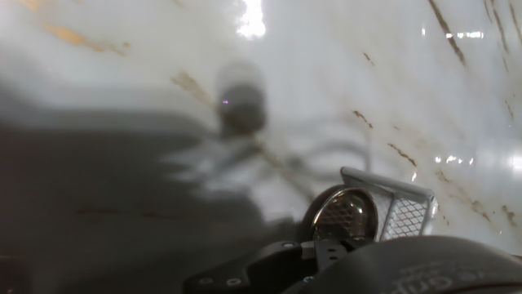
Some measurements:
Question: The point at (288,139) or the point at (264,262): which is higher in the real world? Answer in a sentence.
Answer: The one that's higher is the point at (264,262).

